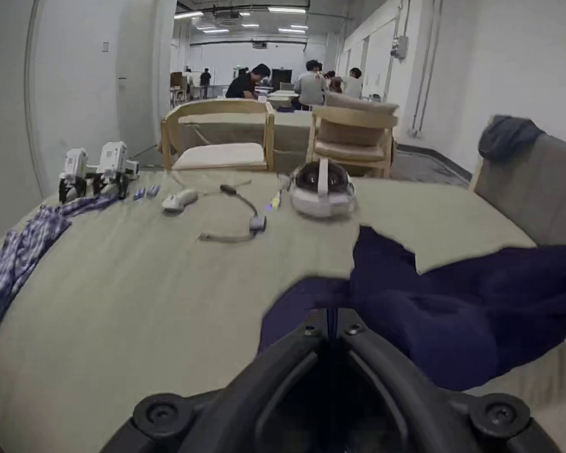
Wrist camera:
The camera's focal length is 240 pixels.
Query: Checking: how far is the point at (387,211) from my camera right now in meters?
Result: Roughly 0.70 meters
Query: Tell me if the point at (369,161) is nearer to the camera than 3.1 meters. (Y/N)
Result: Y
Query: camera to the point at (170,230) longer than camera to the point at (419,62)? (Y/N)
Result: N
